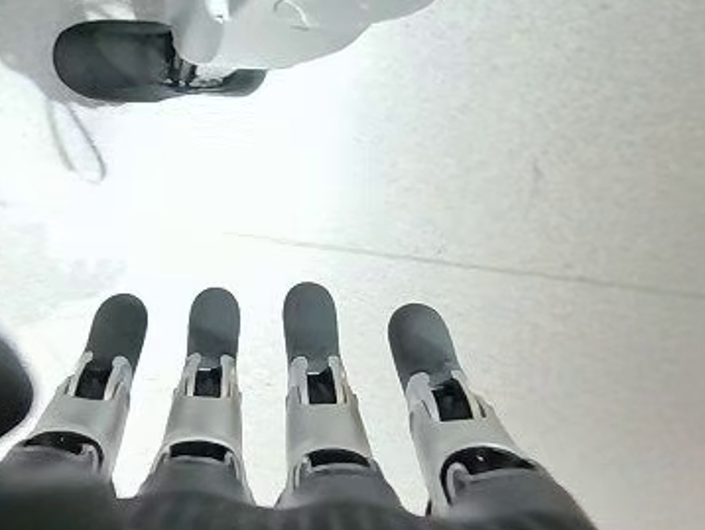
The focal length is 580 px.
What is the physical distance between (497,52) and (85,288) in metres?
0.448

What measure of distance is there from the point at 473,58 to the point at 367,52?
0.344ft

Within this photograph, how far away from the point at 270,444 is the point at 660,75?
1.735 feet

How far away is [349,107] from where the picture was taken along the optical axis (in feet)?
1.887

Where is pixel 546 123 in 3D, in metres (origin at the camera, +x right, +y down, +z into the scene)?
(0.181, -0.136, 0.651)

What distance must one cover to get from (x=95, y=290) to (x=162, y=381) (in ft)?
0.386

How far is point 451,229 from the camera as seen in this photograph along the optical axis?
0.648 metres

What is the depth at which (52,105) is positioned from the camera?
46.8cm

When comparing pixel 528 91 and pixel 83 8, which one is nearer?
pixel 83 8

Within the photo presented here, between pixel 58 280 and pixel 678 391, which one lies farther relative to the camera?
pixel 678 391

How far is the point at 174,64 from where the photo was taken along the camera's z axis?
1.553 feet

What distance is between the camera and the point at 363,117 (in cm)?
58.4

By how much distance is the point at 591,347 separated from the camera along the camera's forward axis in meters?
0.729

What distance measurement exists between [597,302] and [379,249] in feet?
0.838

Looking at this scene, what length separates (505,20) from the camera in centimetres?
61.3

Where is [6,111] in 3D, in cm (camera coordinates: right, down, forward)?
(-29.0, -13.4, 45.6)

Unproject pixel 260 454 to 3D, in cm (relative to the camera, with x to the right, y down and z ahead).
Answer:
(-9.6, 20.5, 61.9)

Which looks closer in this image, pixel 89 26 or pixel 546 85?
pixel 89 26

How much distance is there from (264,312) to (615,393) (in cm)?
42.3

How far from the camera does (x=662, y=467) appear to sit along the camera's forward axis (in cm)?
79.9

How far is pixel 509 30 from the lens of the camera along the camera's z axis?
618 mm
